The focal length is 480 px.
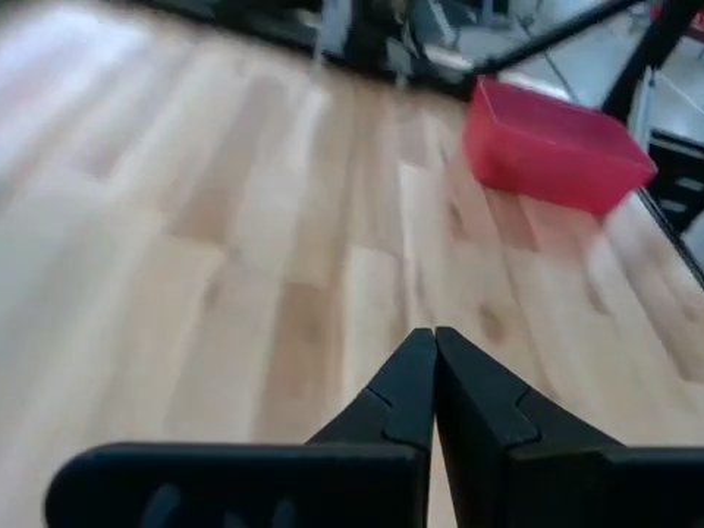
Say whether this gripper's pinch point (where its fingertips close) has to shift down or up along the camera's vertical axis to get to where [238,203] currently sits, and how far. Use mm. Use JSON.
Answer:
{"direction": "up", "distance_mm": 66}

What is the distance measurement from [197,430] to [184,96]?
0.342 metres

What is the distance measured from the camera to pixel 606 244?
45.8 centimetres

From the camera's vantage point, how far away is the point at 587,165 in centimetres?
45.3

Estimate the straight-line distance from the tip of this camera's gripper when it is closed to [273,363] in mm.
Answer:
181

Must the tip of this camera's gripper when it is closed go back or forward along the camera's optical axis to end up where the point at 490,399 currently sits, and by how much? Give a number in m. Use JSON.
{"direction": "back", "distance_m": 0.039}

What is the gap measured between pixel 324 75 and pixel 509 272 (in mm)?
348

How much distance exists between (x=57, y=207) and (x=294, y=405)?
0.205m

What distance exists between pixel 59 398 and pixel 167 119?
0.274 meters

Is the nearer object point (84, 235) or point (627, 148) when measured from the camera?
point (84, 235)

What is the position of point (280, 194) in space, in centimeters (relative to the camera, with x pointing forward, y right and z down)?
(39.1, -5.6, -5.6)

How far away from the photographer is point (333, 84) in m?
0.573

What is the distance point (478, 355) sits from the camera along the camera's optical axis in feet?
0.282

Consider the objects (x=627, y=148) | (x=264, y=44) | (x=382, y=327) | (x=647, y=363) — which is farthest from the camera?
(x=264, y=44)

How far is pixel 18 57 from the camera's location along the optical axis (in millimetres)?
442

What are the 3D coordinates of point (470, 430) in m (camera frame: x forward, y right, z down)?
(0.072, 0.018, 0.026)

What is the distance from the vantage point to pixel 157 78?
479mm

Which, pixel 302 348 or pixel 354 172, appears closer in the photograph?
pixel 302 348

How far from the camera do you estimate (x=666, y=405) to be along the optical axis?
12.44 inches

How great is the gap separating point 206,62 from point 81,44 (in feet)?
0.376

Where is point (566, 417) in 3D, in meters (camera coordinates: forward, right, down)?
(0.063, 0.030, 0.021)

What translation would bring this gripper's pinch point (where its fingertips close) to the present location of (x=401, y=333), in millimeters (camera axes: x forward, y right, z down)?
(203, 13, 26)

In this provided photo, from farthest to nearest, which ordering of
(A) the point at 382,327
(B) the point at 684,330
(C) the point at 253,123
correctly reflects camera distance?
(C) the point at 253,123
(B) the point at 684,330
(A) the point at 382,327

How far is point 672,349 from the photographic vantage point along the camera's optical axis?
0.362 meters

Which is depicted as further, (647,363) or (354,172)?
(354,172)

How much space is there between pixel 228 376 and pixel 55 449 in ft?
0.261

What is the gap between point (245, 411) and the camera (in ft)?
0.816
